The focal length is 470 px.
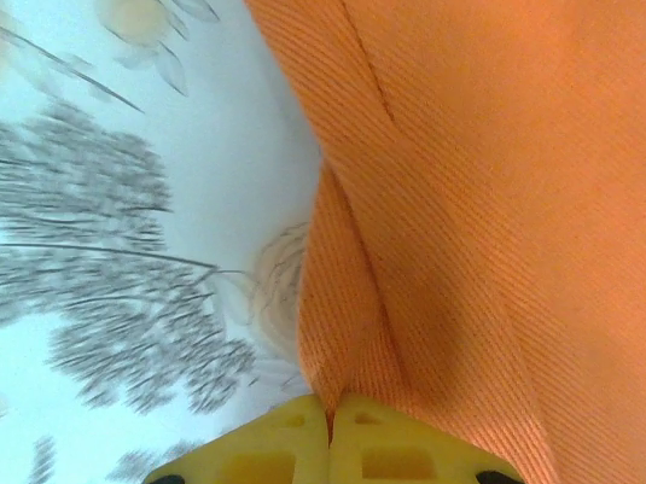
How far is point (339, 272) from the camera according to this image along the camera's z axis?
105 millimetres

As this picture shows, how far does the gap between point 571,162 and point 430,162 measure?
0.141 ft

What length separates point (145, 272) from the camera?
0.378ft

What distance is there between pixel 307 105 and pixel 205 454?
0.236 ft

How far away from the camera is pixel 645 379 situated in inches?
5.32

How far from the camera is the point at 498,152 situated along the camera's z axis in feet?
0.383

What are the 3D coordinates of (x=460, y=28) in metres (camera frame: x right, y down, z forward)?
(0.032, -0.050, 0.109)

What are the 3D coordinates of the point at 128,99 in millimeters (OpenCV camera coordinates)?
(-44, -32, 106)

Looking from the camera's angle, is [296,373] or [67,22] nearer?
[67,22]

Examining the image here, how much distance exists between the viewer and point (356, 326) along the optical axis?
105mm

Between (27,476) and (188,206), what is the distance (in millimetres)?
84

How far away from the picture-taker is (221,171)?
112mm

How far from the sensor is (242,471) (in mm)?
71

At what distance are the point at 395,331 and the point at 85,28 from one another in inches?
3.85

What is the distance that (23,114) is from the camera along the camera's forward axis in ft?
0.340

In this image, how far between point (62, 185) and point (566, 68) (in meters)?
0.126

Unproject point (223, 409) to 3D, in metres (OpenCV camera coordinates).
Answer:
(-0.027, 0.045, 0.126)

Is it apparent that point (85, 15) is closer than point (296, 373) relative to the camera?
Yes

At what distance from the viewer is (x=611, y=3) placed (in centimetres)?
11.6

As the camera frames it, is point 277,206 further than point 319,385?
Yes

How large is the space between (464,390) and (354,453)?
5.2 centimetres
